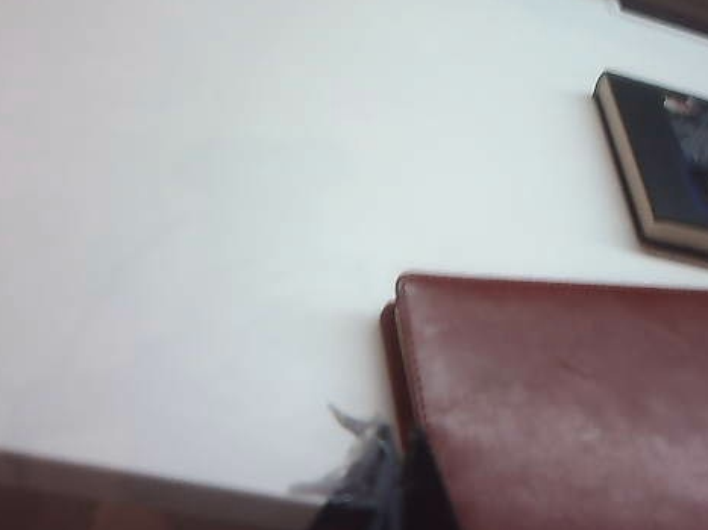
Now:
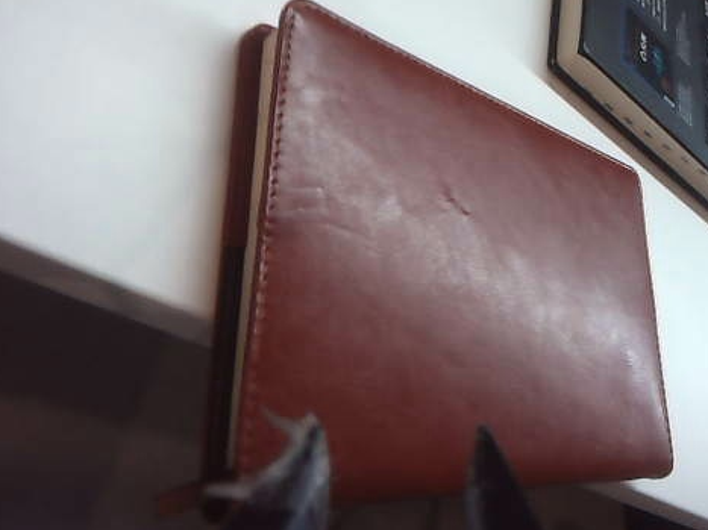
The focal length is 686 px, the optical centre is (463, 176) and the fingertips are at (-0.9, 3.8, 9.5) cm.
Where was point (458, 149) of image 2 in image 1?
[564, 330]
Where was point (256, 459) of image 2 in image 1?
out of view
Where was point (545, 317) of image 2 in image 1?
[706, 445]
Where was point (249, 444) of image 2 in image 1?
out of view
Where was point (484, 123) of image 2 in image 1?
[581, 304]
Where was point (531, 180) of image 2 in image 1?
[644, 333]
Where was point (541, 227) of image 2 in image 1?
[670, 368]
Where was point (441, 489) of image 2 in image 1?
out of view
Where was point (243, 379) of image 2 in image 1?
out of view
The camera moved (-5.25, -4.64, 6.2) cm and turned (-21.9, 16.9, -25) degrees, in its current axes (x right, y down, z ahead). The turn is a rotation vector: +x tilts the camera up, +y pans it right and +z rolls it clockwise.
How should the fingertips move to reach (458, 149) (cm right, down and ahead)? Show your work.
Same point in image 1: (564, 330)
Lens distortion: small
Without the rotation = (564, 330) rotated by (21.9, -16.9, 25) degrees = (347, 55)
Parallax in x = 347 - 458 = -111 px
Pixels from centre = 347 - 463 = -116 px
Depth = (focal length × move right - pixels from centre × move ahead) / parallax = (686 × (-5.25) - (-116) × 6.2) / (-111) = (-3601.5 - (-719.2)) / (-111) = -2882.3 / (-111) = 26.0 cm
Right of the camera = (x - centre x) × depth / focal length = (458 - 463) × 26.0 / 686 = -0.2 cm
Down from the camera = (y - centre y) × depth / focal length = (149 - 176) × 26.0 / 686 = -1.0 cm
Offset = (right, down, depth) - fingertips = (-0.2, -1.0, 26.0) - (-0.9, 3.8, 9.5) = (0.7, -4.8, 16.5) cm
Would the fingertips close on that exact spot? no
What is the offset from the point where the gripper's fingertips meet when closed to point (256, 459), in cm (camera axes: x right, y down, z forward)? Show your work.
Same point in image 1: out of view, so can't triangulate
Estimated depth ≈ 16.9 cm
Right of the camera = (x - centre x) × depth / focal length = (256 - 463) × 16.9 / 686 = -5.1 cm
Down from the camera = (y - centre y) × depth / focal length = (459 - 176) × 16.9 / 686 = 7.0 cm
Offset = (right, down, depth) - fingertips = (-5.1, 7.0, 16.9) - (-0.9, 3.8, 9.5) = (-4.2, 3.2, 7.4) cm
Would the fingertips close on that exact spot? no
